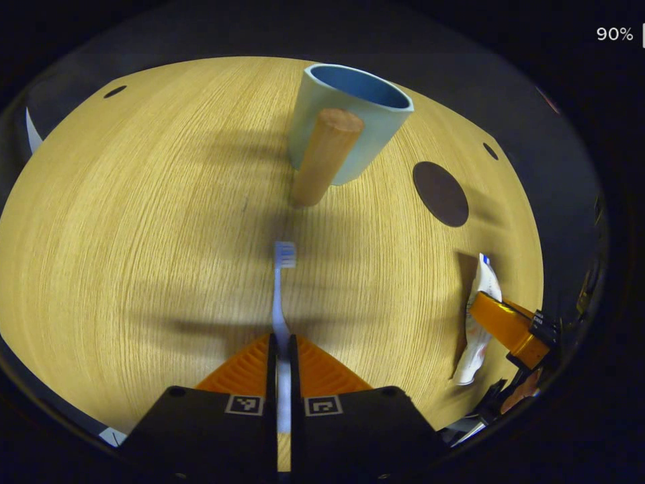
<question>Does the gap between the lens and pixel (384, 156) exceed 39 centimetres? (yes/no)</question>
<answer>No.</answer>
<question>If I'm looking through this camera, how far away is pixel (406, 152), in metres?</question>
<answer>0.248 metres.</answer>
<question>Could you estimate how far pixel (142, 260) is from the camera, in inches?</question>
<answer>5.2 inches.</answer>
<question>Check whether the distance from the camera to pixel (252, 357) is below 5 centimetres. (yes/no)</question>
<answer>No.</answer>
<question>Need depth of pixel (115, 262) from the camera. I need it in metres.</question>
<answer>0.123 metres.</answer>
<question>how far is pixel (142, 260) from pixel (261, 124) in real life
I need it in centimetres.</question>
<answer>20.2 centimetres.</answer>
